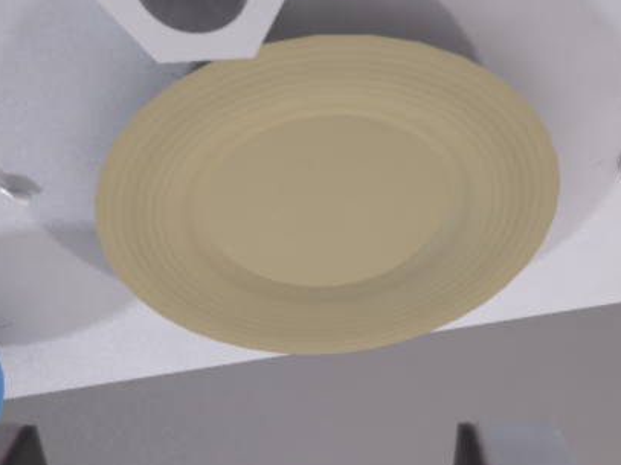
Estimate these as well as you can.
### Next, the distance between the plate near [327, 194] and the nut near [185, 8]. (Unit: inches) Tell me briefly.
Around 3.1 in.

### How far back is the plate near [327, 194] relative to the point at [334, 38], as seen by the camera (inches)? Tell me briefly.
Just about 2.1 in.

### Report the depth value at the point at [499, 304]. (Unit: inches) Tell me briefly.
Approximately 11.0 in.

